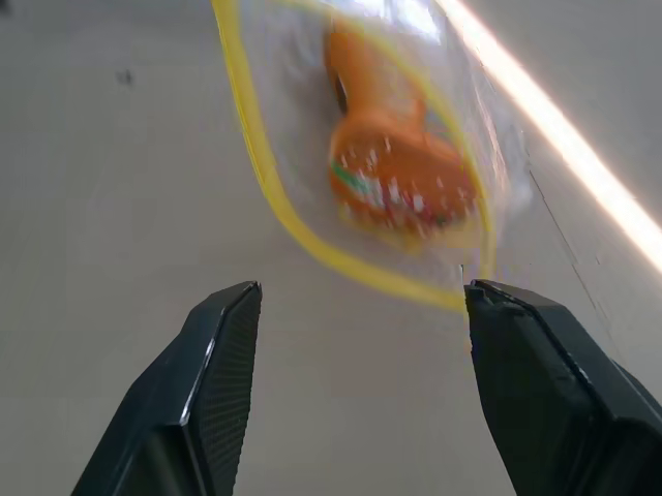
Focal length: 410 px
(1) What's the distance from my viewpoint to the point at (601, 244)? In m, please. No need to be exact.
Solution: 0.26 meters.
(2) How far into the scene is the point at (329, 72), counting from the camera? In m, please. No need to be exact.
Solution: 0.24 meters.
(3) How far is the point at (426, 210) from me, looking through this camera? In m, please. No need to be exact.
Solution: 0.20 meters.
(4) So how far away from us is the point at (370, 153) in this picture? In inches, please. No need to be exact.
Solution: 8 inches.
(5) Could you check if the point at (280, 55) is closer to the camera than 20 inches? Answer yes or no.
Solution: Yes.
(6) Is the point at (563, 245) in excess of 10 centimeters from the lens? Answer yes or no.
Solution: Yes.
